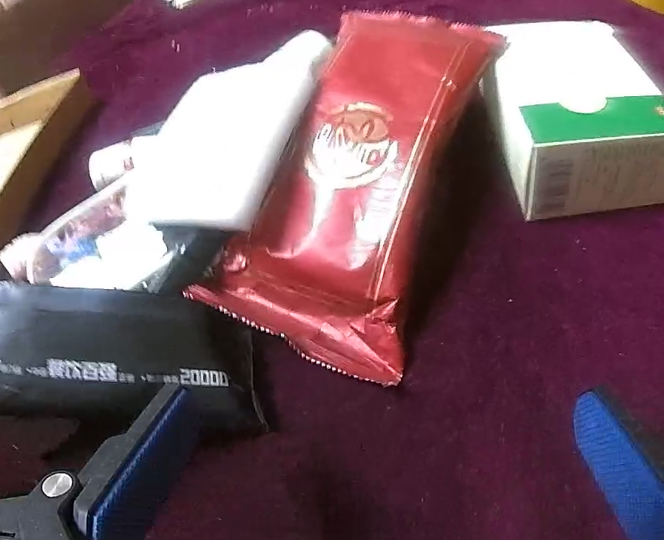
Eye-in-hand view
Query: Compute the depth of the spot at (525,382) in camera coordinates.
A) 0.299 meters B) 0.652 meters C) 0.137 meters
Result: C
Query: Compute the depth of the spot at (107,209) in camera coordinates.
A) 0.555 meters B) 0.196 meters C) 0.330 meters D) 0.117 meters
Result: B
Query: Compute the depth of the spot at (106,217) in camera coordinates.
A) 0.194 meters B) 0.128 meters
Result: A
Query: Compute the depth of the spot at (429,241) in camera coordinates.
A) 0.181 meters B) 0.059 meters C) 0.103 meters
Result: A
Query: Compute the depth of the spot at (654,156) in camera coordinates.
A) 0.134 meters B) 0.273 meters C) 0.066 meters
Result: A
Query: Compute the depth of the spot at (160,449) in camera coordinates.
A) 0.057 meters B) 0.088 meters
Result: B
